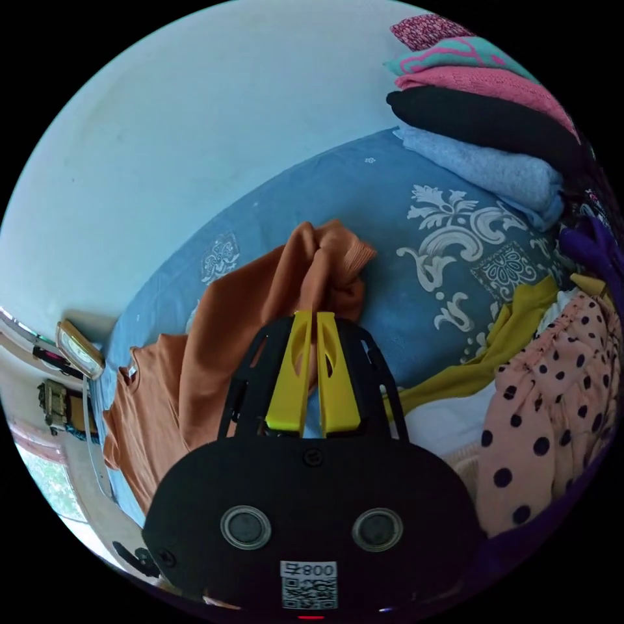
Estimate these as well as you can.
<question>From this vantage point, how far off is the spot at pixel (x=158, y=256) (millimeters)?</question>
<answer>about 561 mm</answer>
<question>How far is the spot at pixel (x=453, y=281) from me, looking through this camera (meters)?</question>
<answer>about 0.211 m</answer>
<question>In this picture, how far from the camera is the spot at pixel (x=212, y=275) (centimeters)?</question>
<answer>about 42.5 cm</answer>
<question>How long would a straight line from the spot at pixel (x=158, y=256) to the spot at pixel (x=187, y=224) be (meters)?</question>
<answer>about 0.199 m</answer>
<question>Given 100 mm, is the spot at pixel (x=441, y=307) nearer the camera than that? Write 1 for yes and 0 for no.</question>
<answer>0</answer>
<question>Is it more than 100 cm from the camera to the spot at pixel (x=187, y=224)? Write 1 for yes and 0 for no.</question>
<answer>0</answer>
